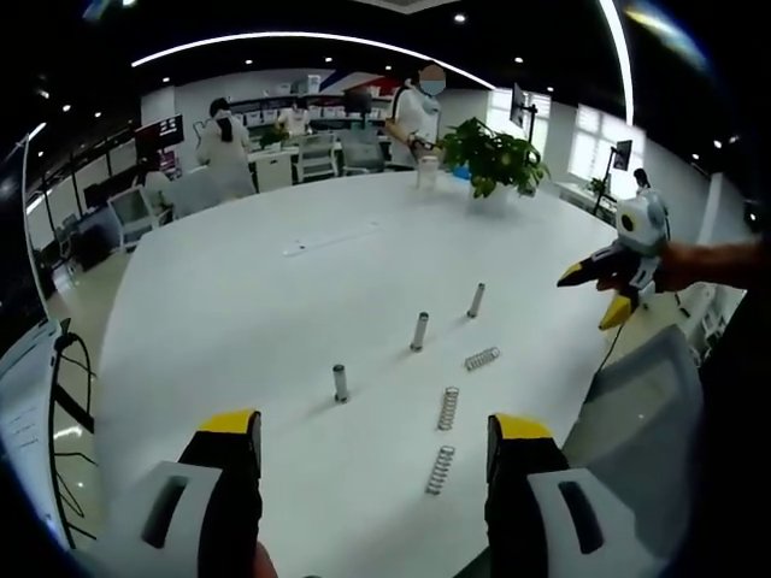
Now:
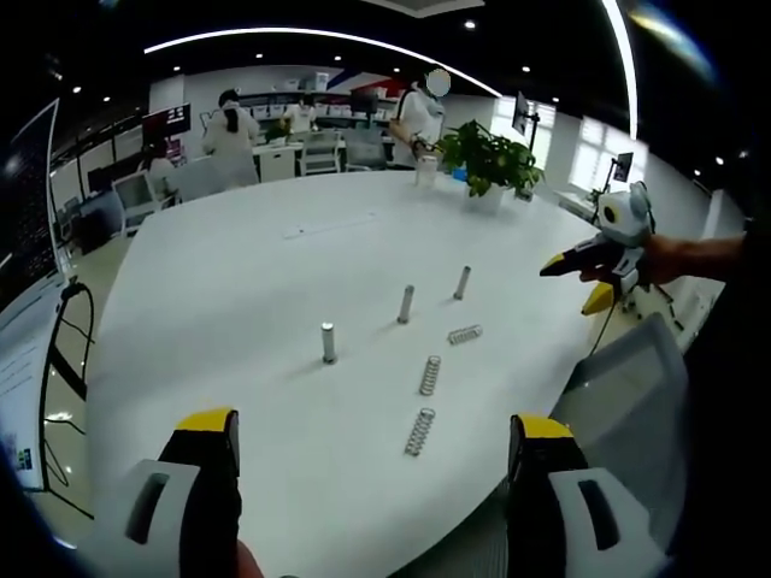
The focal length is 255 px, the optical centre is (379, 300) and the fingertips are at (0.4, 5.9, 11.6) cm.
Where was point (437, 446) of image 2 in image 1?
[457, 482]
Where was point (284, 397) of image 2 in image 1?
[298, 440]
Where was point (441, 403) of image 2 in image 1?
[460, 438]
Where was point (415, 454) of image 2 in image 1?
[435, 493]
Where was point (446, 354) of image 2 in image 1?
[463, 383]
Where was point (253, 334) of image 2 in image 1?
[259, 370]
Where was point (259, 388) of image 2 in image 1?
[271, 430]
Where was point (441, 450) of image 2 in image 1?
[461, 487]
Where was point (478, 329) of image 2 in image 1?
[496, 351]
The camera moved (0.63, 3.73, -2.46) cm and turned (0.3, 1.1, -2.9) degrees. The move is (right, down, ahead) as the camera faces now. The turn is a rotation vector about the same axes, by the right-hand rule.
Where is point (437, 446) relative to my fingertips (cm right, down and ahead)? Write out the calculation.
Match in image 1: (457, 482)
Lens distortion: too large to triangulate
Estimated depth ≈ 21.7 cm
Right of the camera ≈ 5.7 cm
Down from the camera ≈ 14.4 cm
Offset = (right, down, depth) - fingertips = (5.7, 14.4, 21.7) - (0.4, 5.9, 11.6) = (5.3, 8.5, 10.1) cm
Would closing now pinch that exact spot? no
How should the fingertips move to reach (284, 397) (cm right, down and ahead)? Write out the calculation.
Match in image 1: (298, 440)
Lens distortion: too large to triangulate
Estimated depth ≈ 24.3 cm
Right of the camera ≈ -10.0 cm
Down from the camera ≈ 10.3 cm
Offset = (right, down, depth) - fingertips = (-10.0, 10.3, 24.3) - (0.4, 5.9, 11.6) = (-10.4, 4.4, 12.7) cm
Would closing now pinch that exact spot? no
